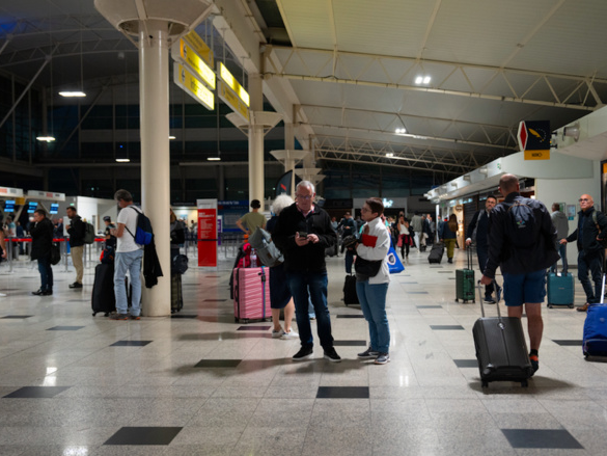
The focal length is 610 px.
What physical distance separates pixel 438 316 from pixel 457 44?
7890mm

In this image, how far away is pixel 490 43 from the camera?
1313cm

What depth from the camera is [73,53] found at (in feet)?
94.7

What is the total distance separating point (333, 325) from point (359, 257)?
2258mm

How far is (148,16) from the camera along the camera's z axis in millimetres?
7690

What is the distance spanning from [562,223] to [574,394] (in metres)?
8.68

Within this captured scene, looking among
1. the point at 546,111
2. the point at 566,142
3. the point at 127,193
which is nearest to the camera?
the point at 127,193

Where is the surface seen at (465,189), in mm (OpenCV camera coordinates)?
(7043, -1671, 26470)

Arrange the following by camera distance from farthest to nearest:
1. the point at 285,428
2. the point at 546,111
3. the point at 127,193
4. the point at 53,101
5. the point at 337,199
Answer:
the point at 337,199 > the point at 53,101 > the point at 546,111 > the point at 127,193 > the point at 285,428

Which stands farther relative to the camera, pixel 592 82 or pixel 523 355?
pixel 592 82

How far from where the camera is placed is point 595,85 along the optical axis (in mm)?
15745

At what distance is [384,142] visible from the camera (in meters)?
31.9

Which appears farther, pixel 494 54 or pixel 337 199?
pixel 337 199

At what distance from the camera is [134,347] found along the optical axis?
5835 mm

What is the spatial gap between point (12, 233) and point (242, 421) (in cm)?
2223

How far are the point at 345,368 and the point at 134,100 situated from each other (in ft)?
122

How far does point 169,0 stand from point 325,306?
4.63 m

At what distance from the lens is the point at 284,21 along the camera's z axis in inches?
539

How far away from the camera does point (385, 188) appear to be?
4581 centimetres

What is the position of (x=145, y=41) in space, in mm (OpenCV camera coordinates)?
(-2059, -2439, 7992)

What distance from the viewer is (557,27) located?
11.7 metres

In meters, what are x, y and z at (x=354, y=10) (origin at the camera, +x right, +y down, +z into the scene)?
(1.02, -4.37, 12.27)

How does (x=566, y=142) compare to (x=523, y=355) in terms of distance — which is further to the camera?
(x=566, y=142)
